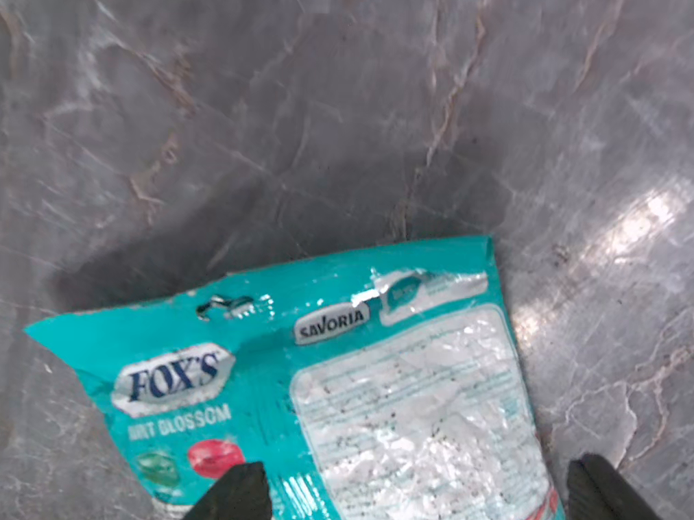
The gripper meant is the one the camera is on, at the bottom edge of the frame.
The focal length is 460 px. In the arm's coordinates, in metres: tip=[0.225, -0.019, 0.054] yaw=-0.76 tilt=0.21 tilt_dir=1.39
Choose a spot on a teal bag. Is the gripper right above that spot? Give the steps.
Teal bag: pixel (393, 406)
Spot straight below the gripper: (431, 410)
Gap right in the image ≈ -0.009 m
Gap up in the image ≈ 0.001 m
Image right, in the arm's axes = (cos(yaw), sin(yaw)) = (cos(-0.76), sin(-0.76)) = (0.725, -0.689)
Image up, in the arm's axes = (-sin(yaw), cos(yaw)) = (0.689, 0.725)
Move = gap right * image right + gap up * image up = -0.009 * (0.725, -0.689) + 0.001 * (0.689, 0.725) = (-0.006, 0.007) m
New position = tip + move = (0.225, -0.019) + (-0.006, 0.007) = (0.219, -0.012) m
Distance to move = sqrt((-0.006)^2 + 0.007^2) = 0.009 m
Lined up (within 0.02 m)? 0.009 < 0.02, so yes
